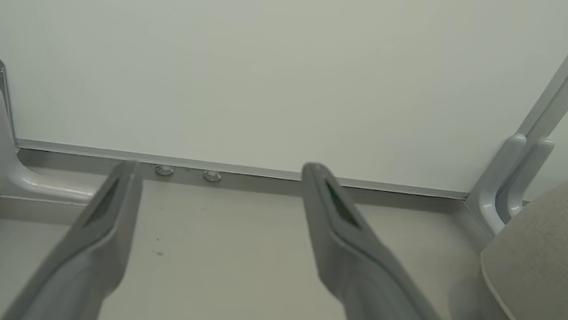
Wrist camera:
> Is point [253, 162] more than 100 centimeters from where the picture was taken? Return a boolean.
false
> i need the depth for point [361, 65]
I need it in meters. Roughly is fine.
~0.70 meters
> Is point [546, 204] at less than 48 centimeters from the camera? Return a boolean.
false
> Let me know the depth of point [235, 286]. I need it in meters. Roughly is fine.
~0.65 meters
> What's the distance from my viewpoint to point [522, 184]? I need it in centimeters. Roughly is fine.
~93 centimeters
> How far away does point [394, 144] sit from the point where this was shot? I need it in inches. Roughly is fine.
~32 inches
